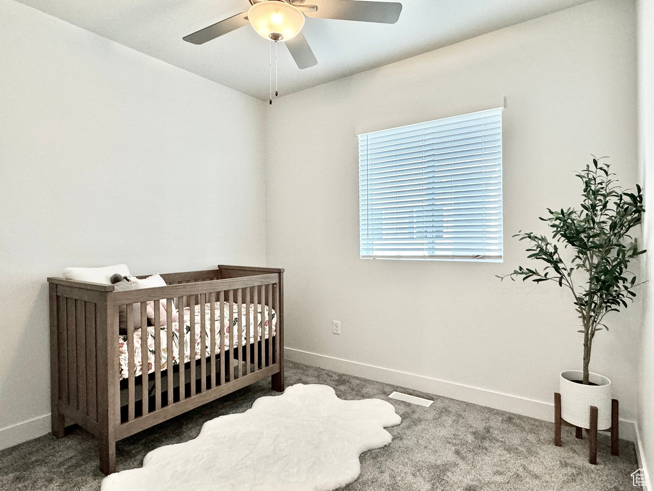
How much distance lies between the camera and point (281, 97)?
363 centimetres

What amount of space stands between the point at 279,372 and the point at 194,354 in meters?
0.79

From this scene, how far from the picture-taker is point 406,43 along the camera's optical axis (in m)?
2.62

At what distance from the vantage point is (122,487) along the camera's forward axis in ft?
5.50

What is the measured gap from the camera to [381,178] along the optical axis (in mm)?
3023

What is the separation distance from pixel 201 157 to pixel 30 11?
132 cm

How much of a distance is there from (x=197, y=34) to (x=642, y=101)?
7.12 ft

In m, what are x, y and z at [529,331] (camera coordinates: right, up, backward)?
(1.25, -0.53, -2.39)

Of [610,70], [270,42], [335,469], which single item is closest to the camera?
[335,469]

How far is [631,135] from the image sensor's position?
81.6 inches

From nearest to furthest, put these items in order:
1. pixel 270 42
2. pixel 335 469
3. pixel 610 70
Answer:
pixel 335 469
pixel 610 70
pixel 270 42

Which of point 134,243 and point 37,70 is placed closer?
point 37,70

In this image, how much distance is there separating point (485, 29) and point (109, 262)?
284 centimetres

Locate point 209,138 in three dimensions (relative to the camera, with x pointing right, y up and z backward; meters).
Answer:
(-0.99, 0.89, -3.24)

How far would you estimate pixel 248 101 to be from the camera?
3.60 meters

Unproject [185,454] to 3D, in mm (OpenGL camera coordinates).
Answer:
(-705, -1041, -1933)

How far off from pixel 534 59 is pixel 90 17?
8.77ft

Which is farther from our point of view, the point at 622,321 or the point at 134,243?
the point at 134,243

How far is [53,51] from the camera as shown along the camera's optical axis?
2.29m

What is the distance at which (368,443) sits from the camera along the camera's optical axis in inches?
79.7

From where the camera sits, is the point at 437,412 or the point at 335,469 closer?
the point at 335,469

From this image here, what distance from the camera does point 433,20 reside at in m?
2.34

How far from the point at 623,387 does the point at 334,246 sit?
210 cm
